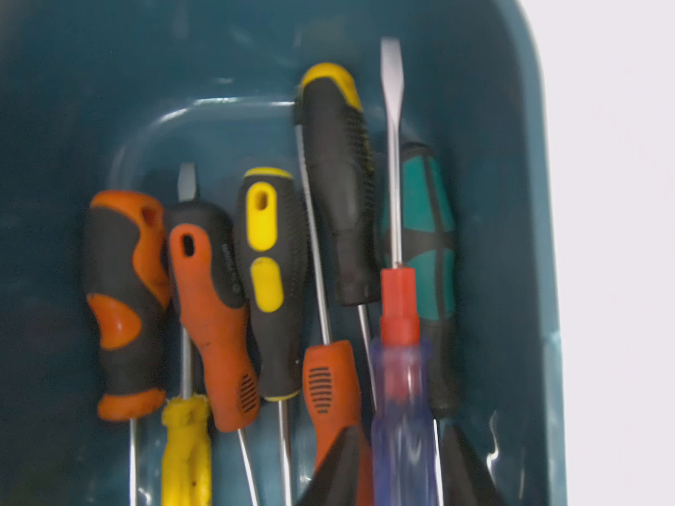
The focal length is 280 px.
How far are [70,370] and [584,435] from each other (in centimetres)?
21.8

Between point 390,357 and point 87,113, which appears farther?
point 87,113

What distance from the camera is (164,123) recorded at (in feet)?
0.444

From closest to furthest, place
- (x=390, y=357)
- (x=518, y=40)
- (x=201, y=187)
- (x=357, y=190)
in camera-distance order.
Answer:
1. (x=518, y=40)
2. (x=390, y=357)
3. (x=357, y=190)
4. (x=201, y=187)

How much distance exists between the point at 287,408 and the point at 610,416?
0.511 feet

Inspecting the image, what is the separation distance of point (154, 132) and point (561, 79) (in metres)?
0.187

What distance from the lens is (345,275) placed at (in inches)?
4.44

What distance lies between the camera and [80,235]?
4.89 inches

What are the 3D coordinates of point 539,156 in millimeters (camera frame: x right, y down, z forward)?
(50, -22, 64)

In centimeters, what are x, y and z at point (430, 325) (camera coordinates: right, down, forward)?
(3.5, 2.5, 9.9)

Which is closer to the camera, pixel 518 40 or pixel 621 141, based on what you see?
pixel 518 40

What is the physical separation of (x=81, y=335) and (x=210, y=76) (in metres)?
0.102

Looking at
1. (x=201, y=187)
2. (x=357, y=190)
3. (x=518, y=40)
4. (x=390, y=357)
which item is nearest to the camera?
(x=518, y=40)

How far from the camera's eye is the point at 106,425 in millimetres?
126

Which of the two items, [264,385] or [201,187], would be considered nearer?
[264,385]

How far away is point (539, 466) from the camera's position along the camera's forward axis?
0.222ft

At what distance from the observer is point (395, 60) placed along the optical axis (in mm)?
101

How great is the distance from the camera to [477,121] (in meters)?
0.087

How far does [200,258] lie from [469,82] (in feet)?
0.358

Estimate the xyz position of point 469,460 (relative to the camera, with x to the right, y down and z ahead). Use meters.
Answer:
(0.034, 0.051, 0.066)

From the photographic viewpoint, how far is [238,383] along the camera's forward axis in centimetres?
11.8

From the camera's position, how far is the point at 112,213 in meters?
0.118

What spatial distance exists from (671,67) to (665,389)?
153 mm
